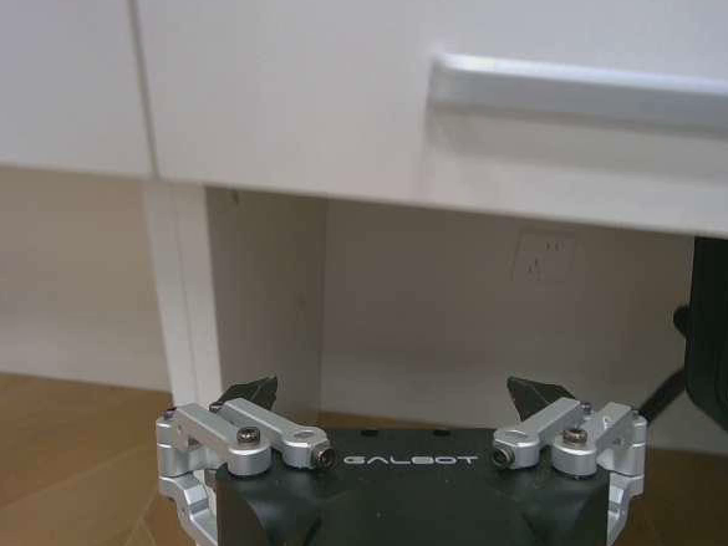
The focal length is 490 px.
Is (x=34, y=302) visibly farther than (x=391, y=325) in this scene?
Yes

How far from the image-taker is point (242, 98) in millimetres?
240

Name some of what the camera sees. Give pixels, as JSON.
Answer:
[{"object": "silver drawer handle", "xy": [599, 91]}]

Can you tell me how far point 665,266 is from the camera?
751mm

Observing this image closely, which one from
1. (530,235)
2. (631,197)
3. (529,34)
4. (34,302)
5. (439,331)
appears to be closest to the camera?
(529,34)

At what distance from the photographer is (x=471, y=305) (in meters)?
0.810

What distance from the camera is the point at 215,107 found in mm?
243

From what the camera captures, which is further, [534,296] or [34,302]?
[34,302]

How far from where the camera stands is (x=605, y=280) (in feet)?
2.519

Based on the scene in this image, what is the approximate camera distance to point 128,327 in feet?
3.023

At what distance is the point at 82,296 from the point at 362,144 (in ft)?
2.794

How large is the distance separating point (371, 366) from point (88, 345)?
554 mm

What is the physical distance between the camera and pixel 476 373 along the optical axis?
2.823 ft

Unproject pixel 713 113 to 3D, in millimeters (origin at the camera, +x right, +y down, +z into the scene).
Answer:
(157, -72, 216)

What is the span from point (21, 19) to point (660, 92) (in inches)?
11.82

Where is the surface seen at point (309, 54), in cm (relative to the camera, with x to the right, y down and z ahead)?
(-2.6, -10.3, 22.9)

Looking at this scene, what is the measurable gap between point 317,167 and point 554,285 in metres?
0.628

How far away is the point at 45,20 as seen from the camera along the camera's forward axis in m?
0.235
